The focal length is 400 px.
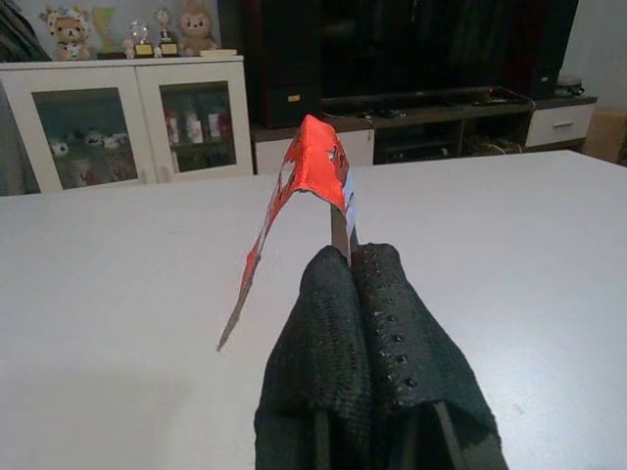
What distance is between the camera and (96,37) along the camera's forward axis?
1225 mm

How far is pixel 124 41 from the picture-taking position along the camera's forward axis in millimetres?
1256

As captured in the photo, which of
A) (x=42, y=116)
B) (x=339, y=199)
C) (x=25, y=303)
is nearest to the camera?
(x=339, y=199)

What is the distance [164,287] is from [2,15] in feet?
4.173

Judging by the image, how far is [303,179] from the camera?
0.110 m

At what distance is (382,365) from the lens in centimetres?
6.0

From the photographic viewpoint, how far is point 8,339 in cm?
32.2

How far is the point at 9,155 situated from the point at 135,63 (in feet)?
1.517

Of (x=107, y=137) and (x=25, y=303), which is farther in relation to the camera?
(x=107, y=137)

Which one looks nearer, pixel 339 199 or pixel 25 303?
pixel 339 199

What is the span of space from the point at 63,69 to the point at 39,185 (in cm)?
33.4

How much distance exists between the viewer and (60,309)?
35.7cm

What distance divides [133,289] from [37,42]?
4.084 ft

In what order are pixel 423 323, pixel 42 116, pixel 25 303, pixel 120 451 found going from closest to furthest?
pixel 423 323 < pixel 120 451 < pixel 25 303 < pixel 42 116

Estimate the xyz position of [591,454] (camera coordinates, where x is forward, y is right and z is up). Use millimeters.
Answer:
(232, 160, -128)

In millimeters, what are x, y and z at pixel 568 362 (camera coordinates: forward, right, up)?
(295, 188, -95)

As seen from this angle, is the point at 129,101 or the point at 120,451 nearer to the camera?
the point at 120,451

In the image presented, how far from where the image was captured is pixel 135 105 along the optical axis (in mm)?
1157

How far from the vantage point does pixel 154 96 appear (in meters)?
1.167

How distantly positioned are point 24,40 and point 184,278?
4.117 ft

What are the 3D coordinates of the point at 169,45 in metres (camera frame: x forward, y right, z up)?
(1.306, -0.486, 0.631)

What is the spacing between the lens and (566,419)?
25.2cm

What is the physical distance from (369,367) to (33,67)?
1296 mm
